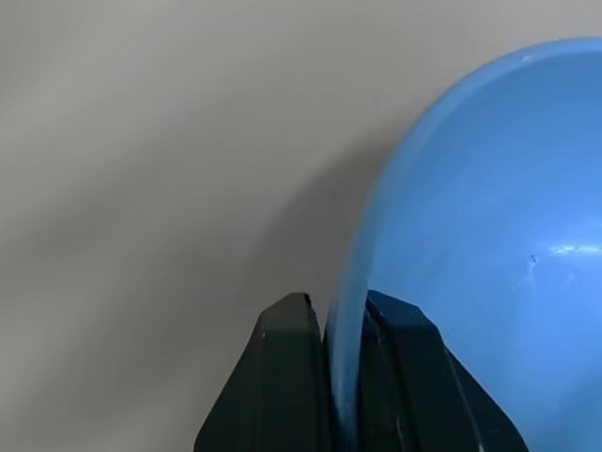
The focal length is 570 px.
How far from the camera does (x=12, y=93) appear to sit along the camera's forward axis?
5.63 inches

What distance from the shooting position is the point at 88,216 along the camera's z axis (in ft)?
0.444

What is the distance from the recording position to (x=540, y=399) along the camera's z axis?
0.127m

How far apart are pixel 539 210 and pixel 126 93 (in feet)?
0.353

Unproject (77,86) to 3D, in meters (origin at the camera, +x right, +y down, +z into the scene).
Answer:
(-0.059, -0.037, 0.150)

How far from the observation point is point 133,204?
14.0 cm

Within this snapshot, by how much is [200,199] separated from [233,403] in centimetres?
8.7

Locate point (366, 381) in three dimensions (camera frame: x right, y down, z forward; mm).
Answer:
(8, 19, 69)

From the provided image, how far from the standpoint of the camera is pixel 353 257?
78 mm

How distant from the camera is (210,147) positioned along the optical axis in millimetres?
153

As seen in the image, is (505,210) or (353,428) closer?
(353,428)

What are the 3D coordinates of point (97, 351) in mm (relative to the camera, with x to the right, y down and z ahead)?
(-44, 27, 121)

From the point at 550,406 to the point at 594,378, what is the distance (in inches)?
0.50

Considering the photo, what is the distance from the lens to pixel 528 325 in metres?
0.128

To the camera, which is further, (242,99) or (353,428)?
(242,99)

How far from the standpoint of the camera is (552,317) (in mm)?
130

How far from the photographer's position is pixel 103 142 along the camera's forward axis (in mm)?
145

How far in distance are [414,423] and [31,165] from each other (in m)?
0.113

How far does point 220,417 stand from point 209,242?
81 mm

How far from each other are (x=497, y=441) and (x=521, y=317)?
70mm

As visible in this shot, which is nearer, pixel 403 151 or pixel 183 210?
pixel 403 151
